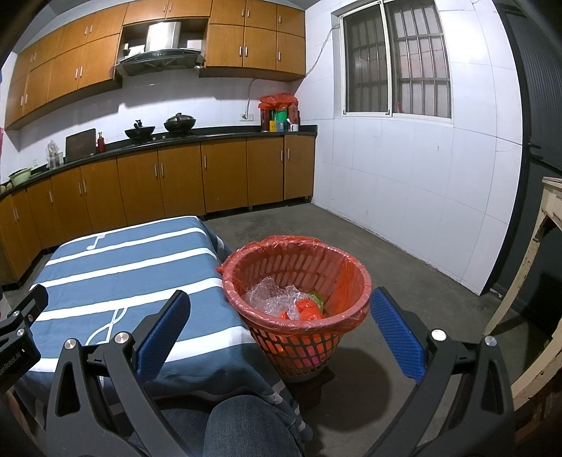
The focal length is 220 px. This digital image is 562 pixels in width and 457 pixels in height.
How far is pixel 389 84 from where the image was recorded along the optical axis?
129.0cm

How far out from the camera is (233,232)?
1765 millimetres

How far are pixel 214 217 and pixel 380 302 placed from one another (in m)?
2.095

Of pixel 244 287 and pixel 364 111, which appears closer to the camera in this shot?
pixel 244 287

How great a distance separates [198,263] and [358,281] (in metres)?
0.339

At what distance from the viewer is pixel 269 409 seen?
9.31 inches

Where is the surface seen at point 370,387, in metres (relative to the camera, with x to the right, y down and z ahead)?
(0.320, 0.564, 0.568)

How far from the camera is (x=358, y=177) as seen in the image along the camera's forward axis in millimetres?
1758

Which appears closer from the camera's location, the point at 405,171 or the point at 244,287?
the point at 244,287

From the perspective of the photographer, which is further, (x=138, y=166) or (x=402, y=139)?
(x=138, y=166)

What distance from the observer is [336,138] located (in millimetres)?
1885

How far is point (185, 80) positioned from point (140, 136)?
835 millimetres

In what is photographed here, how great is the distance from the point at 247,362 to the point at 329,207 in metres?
2.064

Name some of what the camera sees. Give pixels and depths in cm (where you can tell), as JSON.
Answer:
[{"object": "window", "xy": [397, 70]}, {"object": "red bag", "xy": [299, 281], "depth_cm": 55.9}]

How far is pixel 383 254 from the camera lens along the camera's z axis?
1423 mm

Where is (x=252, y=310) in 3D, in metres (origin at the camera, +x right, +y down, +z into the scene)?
(-0.044, 0.125, 0.315)

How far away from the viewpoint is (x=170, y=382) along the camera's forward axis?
20.4cm

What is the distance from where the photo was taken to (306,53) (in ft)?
6.163
